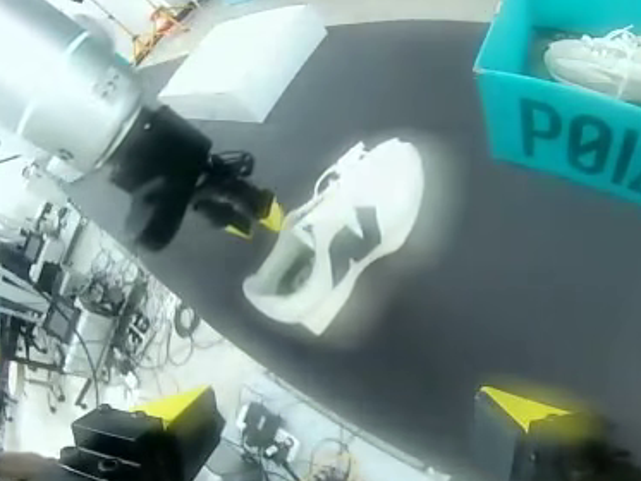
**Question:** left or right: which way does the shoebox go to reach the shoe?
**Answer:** left

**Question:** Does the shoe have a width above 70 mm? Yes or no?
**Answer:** Yes

